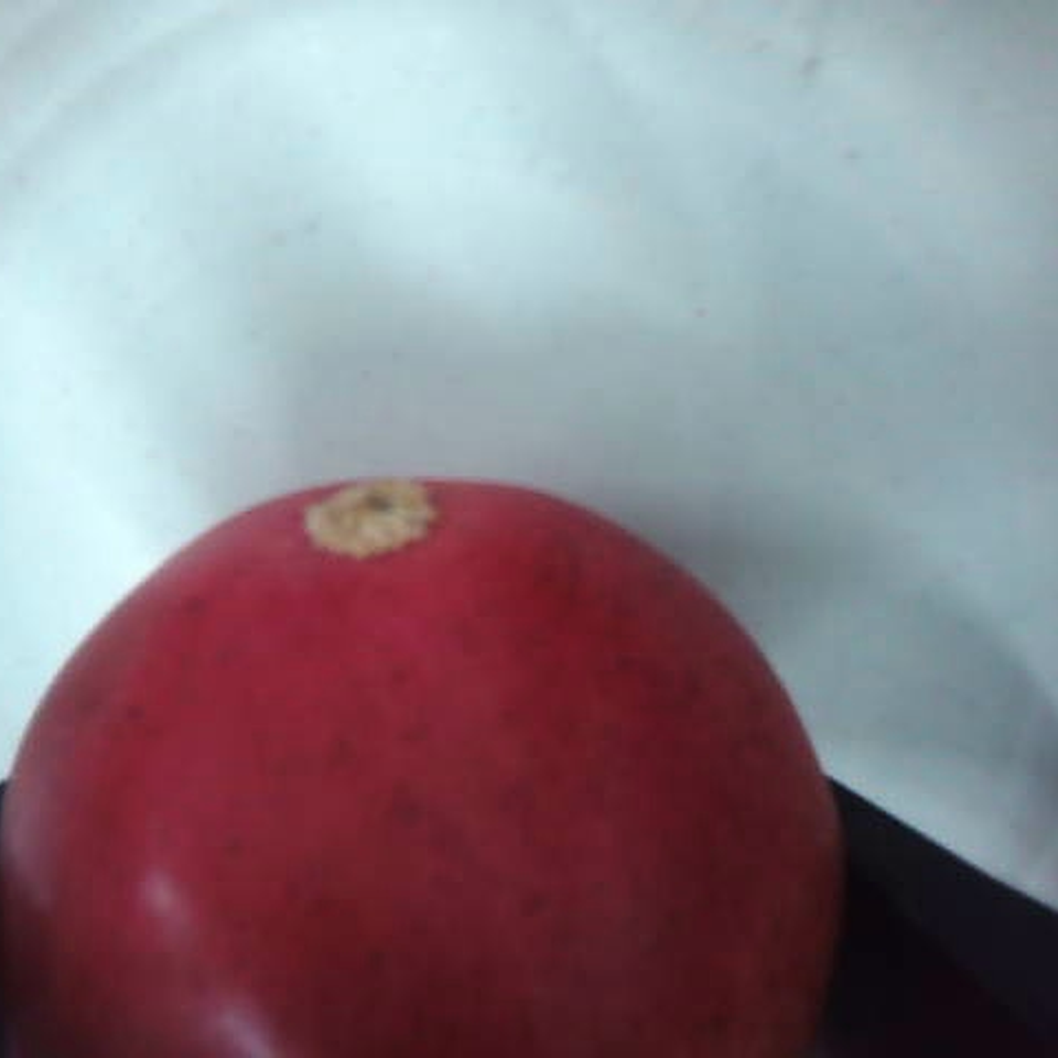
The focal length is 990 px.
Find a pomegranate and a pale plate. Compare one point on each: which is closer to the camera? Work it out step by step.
Pomegranate: pixel (415, 794), depth ≈ 6.7 cm
Pale plate: pixel (20, 333), depth ≈ 12.6 cm
Depths: 6.7 < 12.6
Answer: pomegranate
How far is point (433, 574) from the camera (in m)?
0.078
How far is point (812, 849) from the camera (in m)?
0.077
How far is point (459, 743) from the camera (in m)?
0.068
